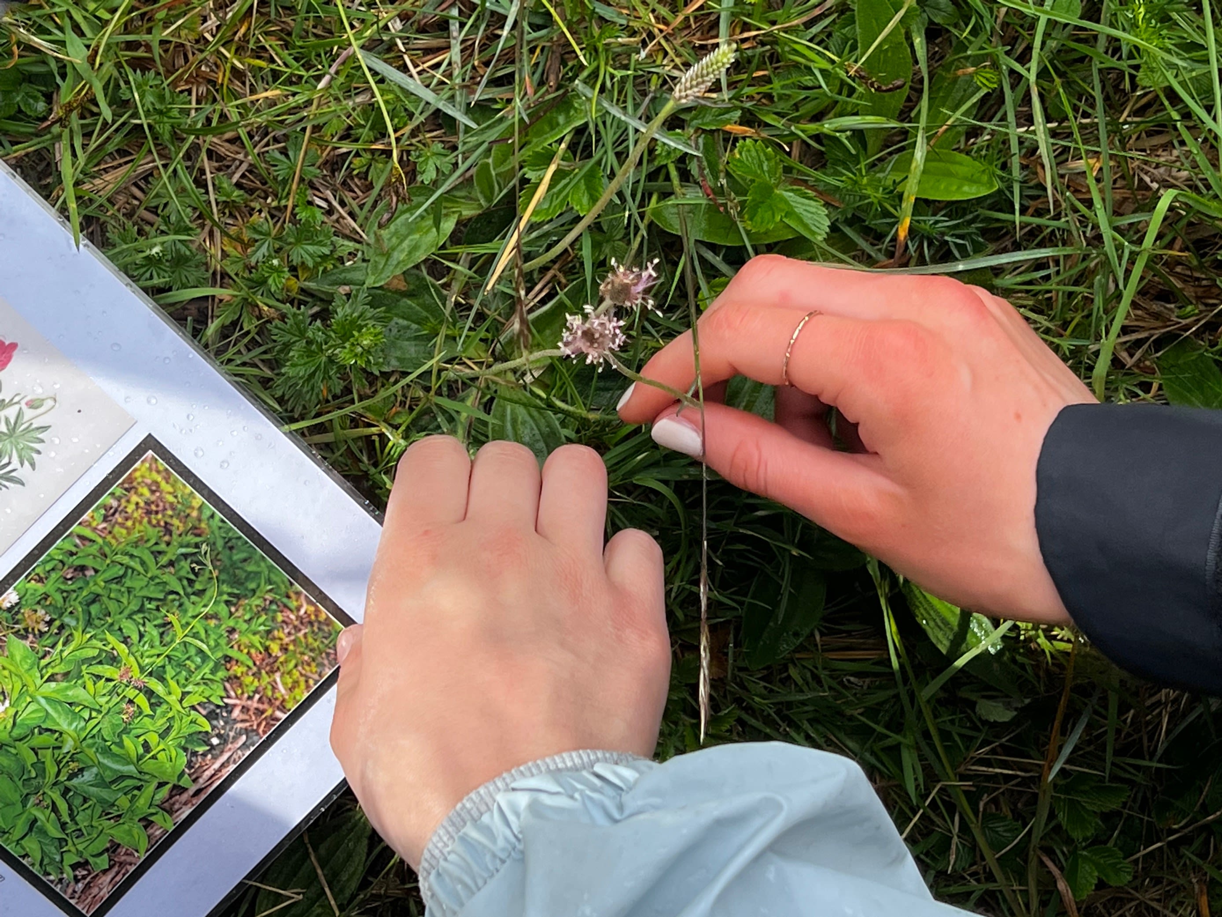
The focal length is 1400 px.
Width of the green stem located at (x=609, y=188) please. -> Approximately 2 millimetres.
Depth reading at the green stem located at (x=609, y=188)? -> Approximately 317 millimetres.
What distance separates the broad green leaf located at (x=710, y=223) from the camera? -> Approximately 342 millimetres.
